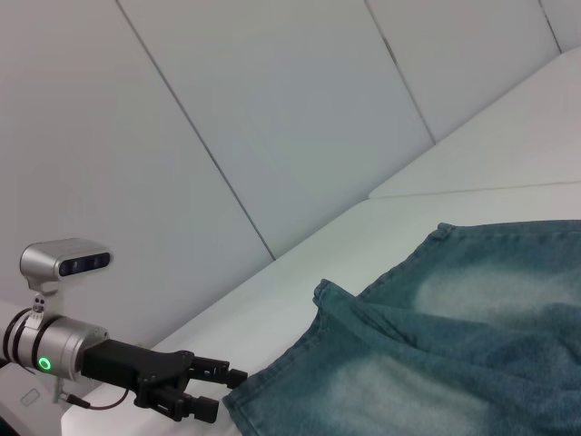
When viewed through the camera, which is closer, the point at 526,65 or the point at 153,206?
the point at 153,206

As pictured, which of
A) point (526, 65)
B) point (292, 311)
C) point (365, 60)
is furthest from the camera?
point (526, 65)

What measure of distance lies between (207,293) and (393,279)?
0.410m

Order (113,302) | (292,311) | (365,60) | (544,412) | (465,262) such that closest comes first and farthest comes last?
(544,412) → (465,262) → (292,311) → (113,302) → (365,60)

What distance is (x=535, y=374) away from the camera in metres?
0.335

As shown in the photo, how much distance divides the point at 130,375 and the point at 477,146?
2.144 feet

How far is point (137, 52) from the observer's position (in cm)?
85.7

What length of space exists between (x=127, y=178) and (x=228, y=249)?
0.199 metres

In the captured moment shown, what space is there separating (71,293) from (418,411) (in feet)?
2.036

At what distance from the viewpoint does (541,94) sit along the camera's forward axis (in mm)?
983

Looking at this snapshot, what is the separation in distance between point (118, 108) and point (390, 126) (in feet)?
1.587

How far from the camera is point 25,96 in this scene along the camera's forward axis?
0.799 metres

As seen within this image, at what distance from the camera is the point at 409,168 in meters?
1.011

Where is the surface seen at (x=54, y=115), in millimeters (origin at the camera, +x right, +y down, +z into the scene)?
(-354, -152, 815)

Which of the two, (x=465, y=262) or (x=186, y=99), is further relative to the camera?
(x=186, y=99)

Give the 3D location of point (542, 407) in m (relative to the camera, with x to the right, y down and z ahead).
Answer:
(0.135, 0.103, 0.305)

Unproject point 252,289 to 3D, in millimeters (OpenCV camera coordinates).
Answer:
(-67, 110, 861)

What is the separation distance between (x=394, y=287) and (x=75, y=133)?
53.5 centimetres

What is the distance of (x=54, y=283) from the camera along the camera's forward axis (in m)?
0.535

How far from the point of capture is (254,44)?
924 millimetres

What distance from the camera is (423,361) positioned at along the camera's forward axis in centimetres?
39.3

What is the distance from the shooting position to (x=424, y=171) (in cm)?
94.4

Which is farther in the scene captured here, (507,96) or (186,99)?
(507,96)
